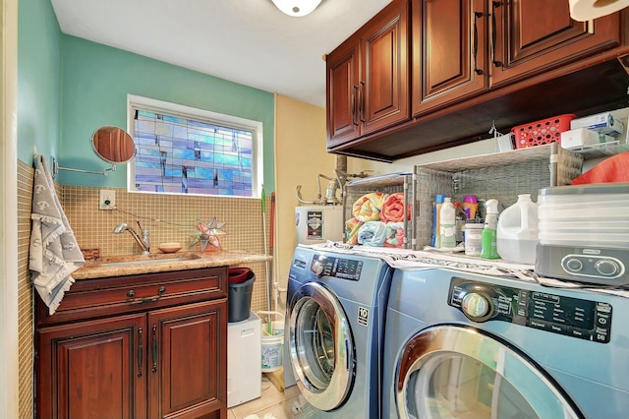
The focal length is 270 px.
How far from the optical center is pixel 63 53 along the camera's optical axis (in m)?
1.73

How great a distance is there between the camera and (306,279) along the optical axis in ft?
4.52

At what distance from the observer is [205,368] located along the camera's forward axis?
4.95 feet

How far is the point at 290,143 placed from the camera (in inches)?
103

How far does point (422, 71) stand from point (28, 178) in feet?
5.57

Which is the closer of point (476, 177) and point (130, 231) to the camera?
point (476, 177)

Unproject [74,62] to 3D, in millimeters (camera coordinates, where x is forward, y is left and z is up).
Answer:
(1760, 1543, 943)

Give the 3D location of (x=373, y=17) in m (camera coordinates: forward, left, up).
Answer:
(1.53, -0.33, 1.07)

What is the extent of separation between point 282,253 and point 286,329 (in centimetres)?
106

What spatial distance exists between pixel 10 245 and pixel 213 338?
3.26 ft

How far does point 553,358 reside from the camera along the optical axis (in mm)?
599

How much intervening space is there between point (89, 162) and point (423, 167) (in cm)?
207

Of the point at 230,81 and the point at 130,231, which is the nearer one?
the point at 130,231

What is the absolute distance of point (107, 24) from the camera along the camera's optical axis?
65.1 inches

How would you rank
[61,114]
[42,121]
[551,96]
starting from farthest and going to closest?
[61,114] > [42,121] > [551,96]

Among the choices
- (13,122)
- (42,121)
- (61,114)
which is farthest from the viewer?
(61,114)

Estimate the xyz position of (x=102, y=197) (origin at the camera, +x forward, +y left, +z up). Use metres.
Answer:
(1.81, 1.40, 0.08)

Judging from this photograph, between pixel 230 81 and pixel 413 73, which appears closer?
pixel 413 73

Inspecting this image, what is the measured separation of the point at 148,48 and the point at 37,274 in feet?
5.19

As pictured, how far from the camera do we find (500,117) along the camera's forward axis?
1.26m

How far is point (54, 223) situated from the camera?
3.67 ft

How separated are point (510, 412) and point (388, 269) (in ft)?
1.64

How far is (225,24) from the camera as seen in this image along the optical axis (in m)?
1.64
